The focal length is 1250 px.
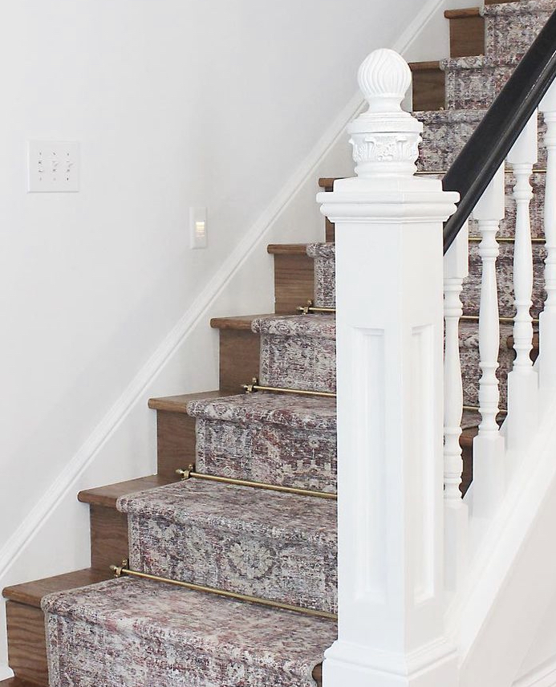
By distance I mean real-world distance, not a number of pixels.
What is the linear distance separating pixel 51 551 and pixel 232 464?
1.58 ft

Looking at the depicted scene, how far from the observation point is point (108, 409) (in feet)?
10.2

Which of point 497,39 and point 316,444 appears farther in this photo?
point 497,39

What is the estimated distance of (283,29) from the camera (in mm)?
3565

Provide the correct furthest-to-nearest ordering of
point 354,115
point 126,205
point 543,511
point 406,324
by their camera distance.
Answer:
point 354,115 > point 126,205 > point 543,511 > point 406,324

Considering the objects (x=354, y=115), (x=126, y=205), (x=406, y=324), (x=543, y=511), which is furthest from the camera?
(x=354, y=115)

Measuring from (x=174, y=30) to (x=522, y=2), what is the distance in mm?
1608

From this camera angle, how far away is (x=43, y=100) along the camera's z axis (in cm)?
286

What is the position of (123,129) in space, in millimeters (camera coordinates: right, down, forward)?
(-384, -532, 3073)

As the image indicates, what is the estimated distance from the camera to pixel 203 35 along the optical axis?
330 centimetres

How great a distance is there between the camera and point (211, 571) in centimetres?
282

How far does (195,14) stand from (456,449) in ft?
5.06

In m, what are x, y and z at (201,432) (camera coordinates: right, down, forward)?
(-0.19, 0.22, 3.14)

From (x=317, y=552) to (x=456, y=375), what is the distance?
0.56 m

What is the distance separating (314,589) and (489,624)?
17.1 inches

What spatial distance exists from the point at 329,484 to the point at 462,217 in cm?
89

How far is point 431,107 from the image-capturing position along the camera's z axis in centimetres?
420

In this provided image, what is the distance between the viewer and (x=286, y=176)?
362cm

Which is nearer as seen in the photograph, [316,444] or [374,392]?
[374,392]

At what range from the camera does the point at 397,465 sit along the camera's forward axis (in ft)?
6.96

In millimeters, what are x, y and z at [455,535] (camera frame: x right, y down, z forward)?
(327, 354, 2336)

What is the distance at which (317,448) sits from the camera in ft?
9.68

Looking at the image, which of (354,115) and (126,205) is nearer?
(126,205)
